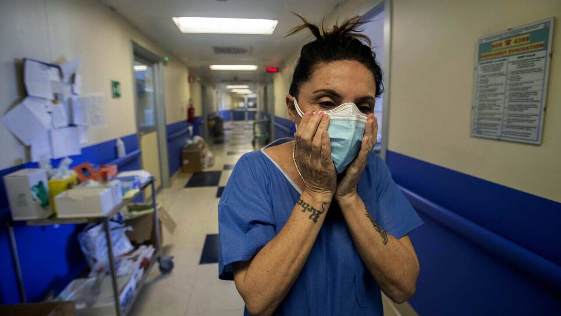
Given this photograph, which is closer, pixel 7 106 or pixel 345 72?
pixel 345 72

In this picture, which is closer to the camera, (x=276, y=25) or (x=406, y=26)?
(x=406, y=26)

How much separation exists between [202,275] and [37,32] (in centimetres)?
210

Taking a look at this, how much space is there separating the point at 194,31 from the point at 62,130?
2405 millimetres

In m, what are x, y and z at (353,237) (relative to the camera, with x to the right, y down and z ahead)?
(0.19, 0.20, 0.73)

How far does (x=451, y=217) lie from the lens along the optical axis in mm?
1380

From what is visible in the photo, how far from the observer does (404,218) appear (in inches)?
34.0

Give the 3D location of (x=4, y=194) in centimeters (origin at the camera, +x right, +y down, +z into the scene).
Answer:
(-154, 20, 161)

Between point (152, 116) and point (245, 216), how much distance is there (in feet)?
14.9

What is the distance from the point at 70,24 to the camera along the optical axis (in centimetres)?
230

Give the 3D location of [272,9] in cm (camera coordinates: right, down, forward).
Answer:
(-9, -157, 306)

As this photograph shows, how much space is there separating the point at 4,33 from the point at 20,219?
3.39ft

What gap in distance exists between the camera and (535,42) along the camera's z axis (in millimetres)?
986

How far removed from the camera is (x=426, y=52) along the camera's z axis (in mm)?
1593

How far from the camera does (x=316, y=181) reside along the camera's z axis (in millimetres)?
705

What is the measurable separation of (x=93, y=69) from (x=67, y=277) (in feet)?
5.76

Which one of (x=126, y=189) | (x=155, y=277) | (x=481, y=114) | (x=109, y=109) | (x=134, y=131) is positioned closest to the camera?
(x=481, y=114)

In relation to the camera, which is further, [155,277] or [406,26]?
[155,277]

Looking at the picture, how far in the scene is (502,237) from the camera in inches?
44.9

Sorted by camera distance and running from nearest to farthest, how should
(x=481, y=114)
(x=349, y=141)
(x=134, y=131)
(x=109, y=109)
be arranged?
(x=349, y=141) → (x=481, y=114) → (x=109, y=109) → (x=134, y=131)

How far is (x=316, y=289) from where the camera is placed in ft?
2.46

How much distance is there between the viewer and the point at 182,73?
634cm

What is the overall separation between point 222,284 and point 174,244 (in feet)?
2.91
